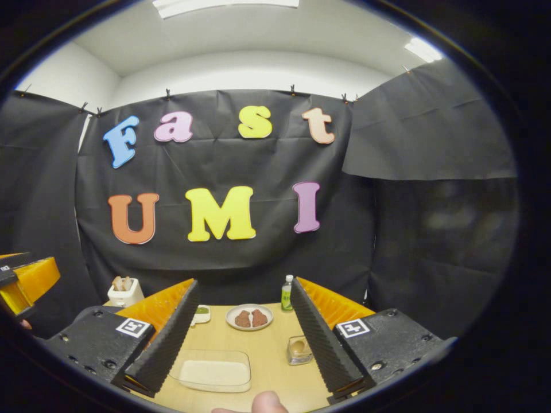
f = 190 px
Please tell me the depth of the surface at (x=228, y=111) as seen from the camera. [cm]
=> 95.6 cm
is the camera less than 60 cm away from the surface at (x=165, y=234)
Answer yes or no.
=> no
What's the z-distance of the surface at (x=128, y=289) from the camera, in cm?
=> 51.5 cm
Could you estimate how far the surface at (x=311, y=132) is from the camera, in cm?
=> 107.0 cm
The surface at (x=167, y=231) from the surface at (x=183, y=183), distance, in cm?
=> 30.0 cm
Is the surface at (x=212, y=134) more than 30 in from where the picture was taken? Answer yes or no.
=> yes
